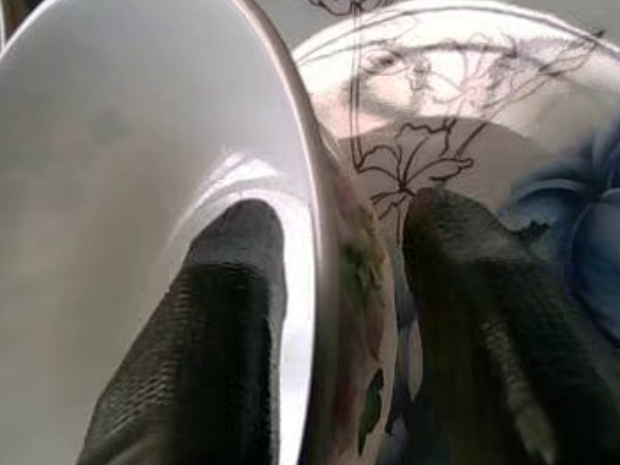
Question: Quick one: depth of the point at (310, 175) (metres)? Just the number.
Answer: 0.079

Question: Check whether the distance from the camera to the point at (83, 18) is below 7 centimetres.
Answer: no

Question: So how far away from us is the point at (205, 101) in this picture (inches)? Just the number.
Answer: 5.7

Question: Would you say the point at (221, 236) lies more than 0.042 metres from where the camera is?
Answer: yes

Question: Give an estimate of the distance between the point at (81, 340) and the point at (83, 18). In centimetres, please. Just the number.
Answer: 7.8

